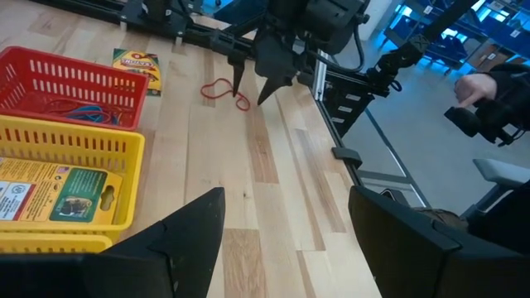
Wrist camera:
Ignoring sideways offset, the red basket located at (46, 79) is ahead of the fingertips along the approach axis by 0.249 metres.
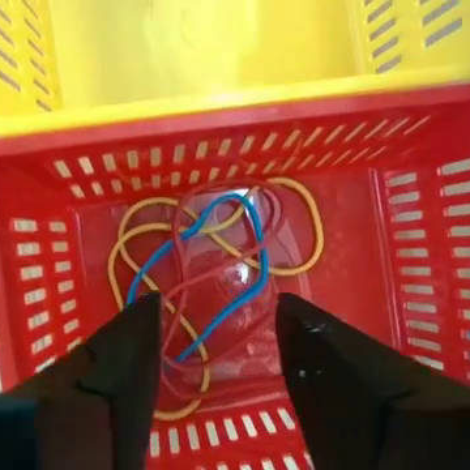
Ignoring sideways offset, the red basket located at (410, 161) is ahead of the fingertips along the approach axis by 0.058 metres.
